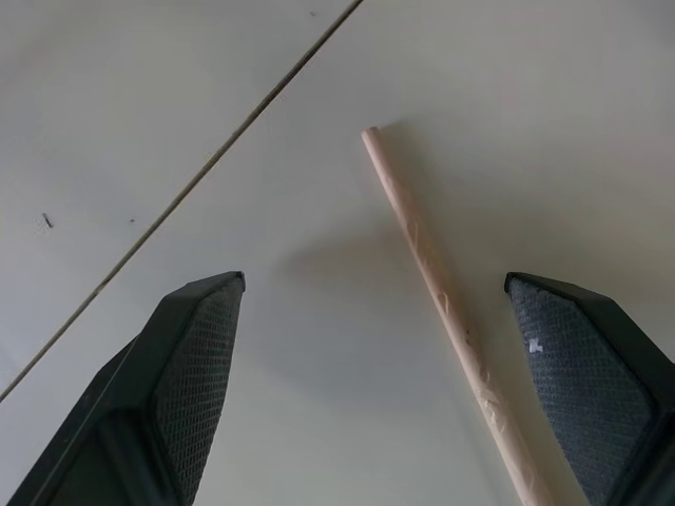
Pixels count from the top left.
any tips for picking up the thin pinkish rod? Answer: Grip it gently across its narrow width, since its surface already looks a bit dented or wrinkled.
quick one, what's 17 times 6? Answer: 102
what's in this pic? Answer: A thin pinkish stick lies on a pale surface with a dark diagonal line across it, between two black gripper fingers.
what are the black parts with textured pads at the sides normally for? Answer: They're gripper fingers, used to grasp and hold objects.
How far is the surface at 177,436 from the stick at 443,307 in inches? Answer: 2.7 inches
